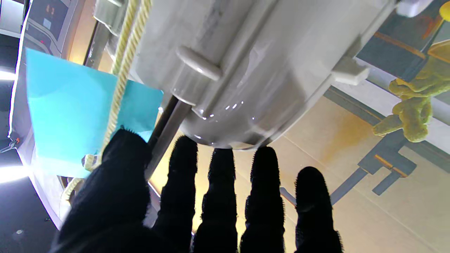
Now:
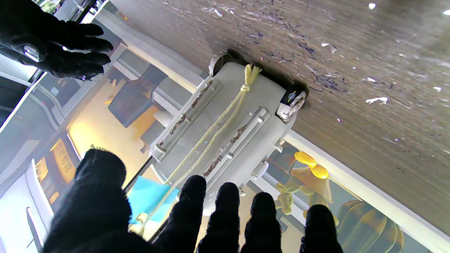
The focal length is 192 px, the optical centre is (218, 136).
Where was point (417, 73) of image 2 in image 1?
out of view
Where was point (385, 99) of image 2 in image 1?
out of view
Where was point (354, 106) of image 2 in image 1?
out of view
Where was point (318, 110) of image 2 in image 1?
out of view
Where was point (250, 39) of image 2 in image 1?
out of view
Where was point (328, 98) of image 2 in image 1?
out of view
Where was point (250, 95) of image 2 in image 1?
out of view
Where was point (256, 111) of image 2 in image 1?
out of view
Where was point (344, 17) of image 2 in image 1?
out of view
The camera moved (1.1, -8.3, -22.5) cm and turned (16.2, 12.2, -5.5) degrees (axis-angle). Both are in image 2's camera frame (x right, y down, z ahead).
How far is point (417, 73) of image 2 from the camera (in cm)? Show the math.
Match in image 1: out of view, so can't triangulate
Estimated depth ≈ 15.8 cm
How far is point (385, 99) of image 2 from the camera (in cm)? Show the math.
Match in image 1: out of view, so can't triangulate
Estimated depth ≈ 20.5 cm
